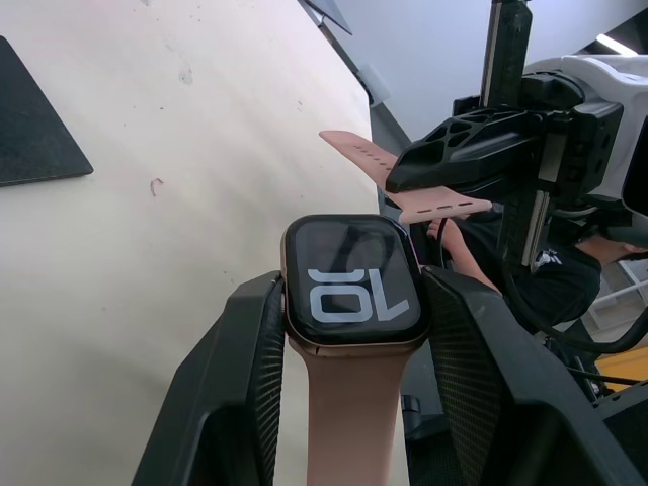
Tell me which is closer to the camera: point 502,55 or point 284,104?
point 502,55

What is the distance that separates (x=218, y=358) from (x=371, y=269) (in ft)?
0.157

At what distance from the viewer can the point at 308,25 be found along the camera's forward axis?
0.553m

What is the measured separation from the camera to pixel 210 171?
218mm

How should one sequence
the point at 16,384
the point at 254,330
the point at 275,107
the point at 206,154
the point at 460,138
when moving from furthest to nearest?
the point at 275,107
the point at 206,154
the point at 460,138
the point at 16,384
the point at 254,330

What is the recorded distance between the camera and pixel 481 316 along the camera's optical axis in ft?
0.231

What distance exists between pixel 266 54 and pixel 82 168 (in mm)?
281

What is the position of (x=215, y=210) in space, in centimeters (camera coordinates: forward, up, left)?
(20.5, 1.7, 5.4)

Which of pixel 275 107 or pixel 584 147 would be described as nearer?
pixel 584 147

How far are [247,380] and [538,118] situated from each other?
0.455ft

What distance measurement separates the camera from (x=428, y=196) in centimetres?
12.5

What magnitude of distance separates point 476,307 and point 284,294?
45mm

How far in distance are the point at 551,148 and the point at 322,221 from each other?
0.320ft

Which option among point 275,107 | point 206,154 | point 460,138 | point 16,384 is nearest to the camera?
point 16,384

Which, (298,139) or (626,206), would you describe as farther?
(298,139)

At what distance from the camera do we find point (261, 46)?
37.8cm

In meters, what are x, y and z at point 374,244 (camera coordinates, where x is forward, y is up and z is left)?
(0.107, 0.000, -0.014)

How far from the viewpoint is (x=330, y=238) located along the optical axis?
10.8 centimetres

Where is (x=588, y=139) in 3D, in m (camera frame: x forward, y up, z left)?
(0.147, 0.039, -0.101)

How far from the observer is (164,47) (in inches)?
9.44

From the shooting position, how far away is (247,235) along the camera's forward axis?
8.57 inches

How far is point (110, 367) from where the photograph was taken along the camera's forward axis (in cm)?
12.4

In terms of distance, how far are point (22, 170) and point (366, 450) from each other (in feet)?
0.446
